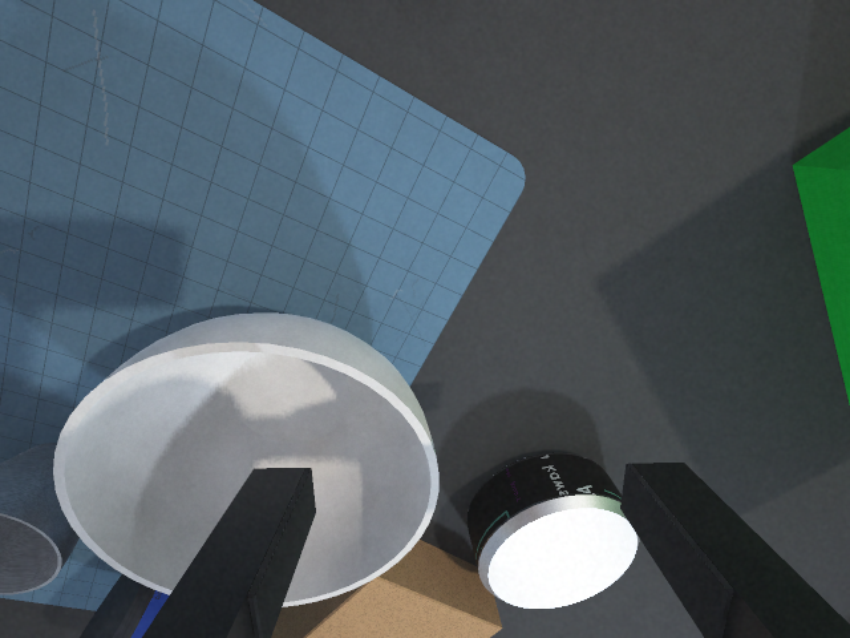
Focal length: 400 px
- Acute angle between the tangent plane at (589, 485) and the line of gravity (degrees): 0
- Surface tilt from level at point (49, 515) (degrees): 86
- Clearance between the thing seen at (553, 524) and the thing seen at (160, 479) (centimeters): 5.4
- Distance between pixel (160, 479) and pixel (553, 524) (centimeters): 16.9
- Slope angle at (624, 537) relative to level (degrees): 0
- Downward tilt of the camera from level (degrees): 64
